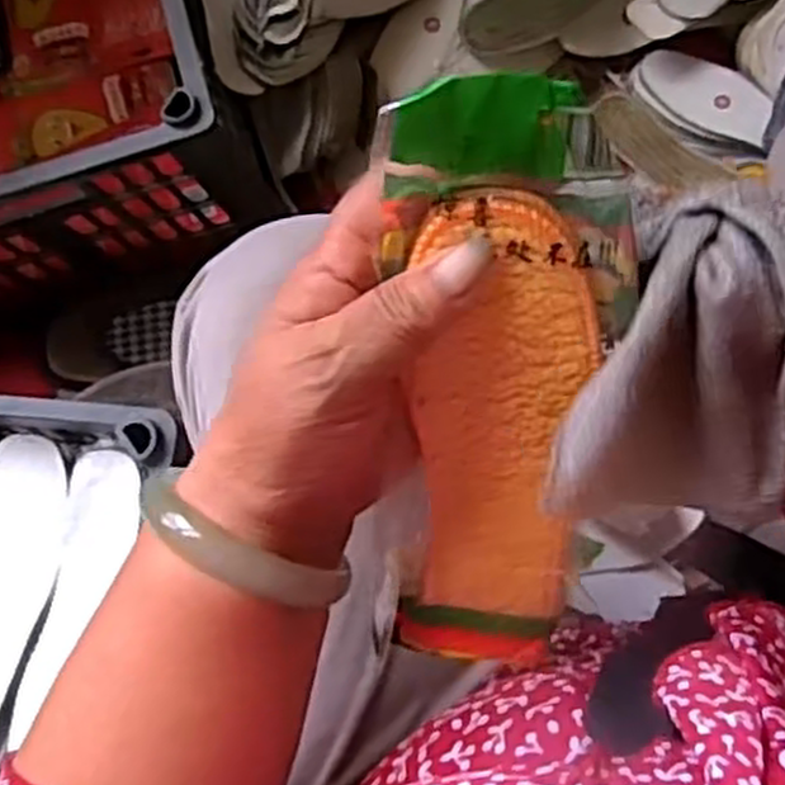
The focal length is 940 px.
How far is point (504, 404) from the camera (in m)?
0.292
